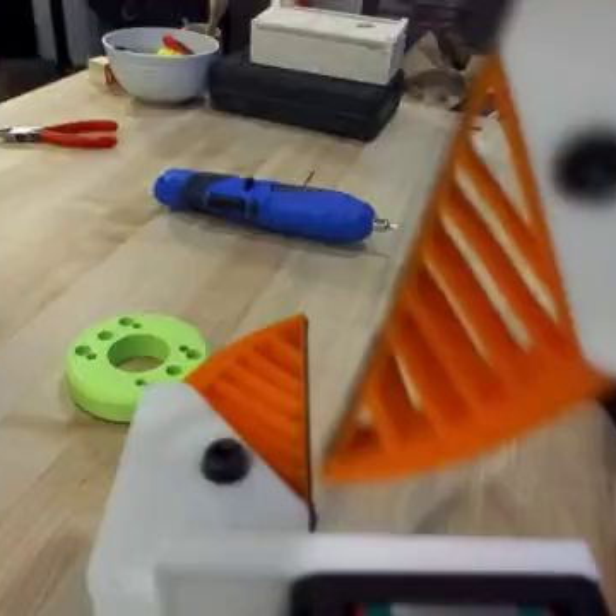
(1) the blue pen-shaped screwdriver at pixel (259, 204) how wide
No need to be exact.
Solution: 4 centimetres
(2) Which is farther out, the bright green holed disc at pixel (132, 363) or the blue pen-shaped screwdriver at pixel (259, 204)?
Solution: the blue pen-shaped screwdriver
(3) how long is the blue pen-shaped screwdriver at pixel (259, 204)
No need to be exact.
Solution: 23 centimetres
